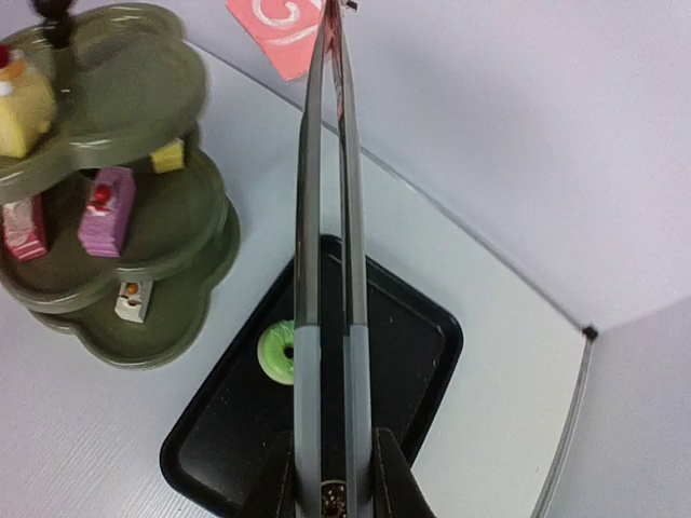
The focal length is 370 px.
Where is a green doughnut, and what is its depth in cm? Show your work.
Pixel: (283, 351)
Edge pixels: (275, 323), (275, 382)
Size in the image = 382 - 323 = 59 px
Real size ~ 6.3 cm
Distance from the camera = focal length * real size / size in the image = 370 * 6.3 / 59 = 39.5 cm
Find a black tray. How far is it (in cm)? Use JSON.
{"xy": [416, 356], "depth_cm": 45.2}
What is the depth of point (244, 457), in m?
0.343
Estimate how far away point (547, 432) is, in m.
0.461
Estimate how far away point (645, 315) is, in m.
0.491
